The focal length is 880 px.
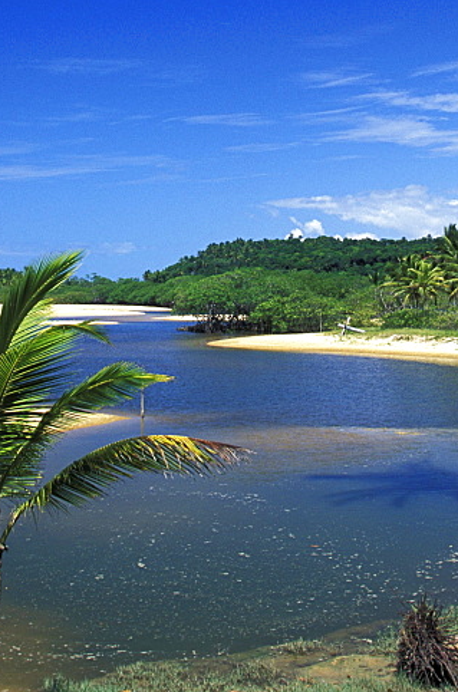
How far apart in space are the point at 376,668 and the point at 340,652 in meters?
0.93

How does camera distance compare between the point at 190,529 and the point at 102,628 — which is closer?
the point at 102,628

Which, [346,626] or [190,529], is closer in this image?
[346,626]

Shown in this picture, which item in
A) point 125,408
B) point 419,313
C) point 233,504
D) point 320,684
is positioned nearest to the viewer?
point 320,684

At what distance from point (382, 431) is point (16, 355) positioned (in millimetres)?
23718

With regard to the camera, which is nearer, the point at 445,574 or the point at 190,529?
the point at 445,574

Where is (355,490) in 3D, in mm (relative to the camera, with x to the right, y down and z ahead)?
(3006, 3345, 21257)

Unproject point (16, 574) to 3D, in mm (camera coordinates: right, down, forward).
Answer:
(-3498, 3721, 15410)

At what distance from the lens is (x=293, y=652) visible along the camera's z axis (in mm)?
11726

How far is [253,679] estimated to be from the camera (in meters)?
10.6

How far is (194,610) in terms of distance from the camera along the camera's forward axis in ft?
44.4

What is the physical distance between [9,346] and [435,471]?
58.2 ft

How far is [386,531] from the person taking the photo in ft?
57.3

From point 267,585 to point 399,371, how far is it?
37344 millimetres

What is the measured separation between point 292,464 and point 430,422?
30.3 feet

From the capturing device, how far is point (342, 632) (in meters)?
12.5

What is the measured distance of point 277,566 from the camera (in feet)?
51.0

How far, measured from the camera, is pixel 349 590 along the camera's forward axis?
14200 mm

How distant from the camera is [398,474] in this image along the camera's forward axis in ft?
76.1

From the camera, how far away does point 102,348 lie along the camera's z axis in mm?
78772

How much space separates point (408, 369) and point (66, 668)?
137 feet

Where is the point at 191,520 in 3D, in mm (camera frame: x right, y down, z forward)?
(-739, 3499, 18681)

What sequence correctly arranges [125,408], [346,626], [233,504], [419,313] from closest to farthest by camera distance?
[346,626], [233,504], [125,408], [419,313]
